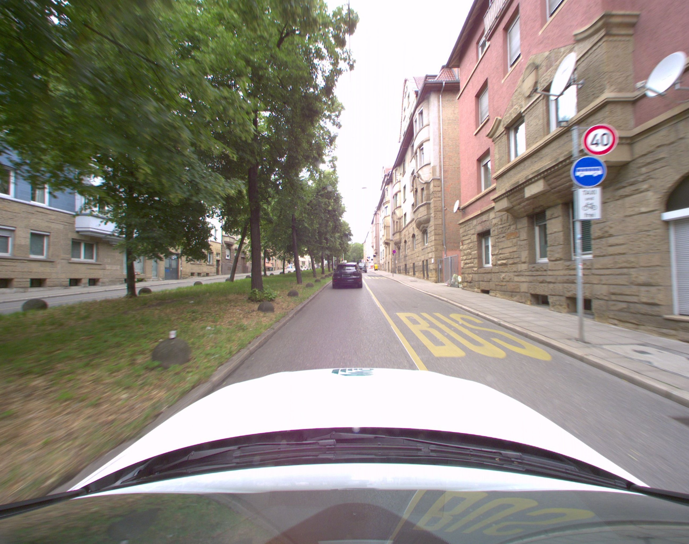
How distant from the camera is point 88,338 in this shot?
14.7 feet

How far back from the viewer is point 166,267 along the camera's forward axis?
1028 inches

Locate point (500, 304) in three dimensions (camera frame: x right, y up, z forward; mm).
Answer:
(5418, -1197, 9263)

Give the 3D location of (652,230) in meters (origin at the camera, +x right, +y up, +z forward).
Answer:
(6.43, 0.83, 5.48)

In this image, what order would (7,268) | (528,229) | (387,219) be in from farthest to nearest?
(387,219) → (7,268) → (528,229)

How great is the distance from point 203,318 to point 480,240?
40.9 ft

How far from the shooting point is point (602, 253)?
6.55 meters

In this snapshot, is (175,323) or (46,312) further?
(46,312)

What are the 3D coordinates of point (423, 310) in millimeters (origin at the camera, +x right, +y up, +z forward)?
(2515, -1350, 8801)

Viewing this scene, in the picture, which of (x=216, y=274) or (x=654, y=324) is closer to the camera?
(x=654, y=324)

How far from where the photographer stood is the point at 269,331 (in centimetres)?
581

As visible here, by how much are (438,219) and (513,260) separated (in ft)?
34.0

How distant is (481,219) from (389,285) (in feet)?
24.0

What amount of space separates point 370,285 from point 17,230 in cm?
2054

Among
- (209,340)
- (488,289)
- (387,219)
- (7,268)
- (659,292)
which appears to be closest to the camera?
(209,340)

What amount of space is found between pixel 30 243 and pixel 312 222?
16.7 metres

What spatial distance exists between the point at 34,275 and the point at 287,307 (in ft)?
57.2

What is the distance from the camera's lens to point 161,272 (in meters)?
25.2

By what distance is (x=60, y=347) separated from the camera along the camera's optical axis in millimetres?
4116

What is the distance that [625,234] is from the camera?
6.04m

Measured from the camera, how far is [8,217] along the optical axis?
13917mm

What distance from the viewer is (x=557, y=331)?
5.73 metres

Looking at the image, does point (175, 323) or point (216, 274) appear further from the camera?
point (216, 274)
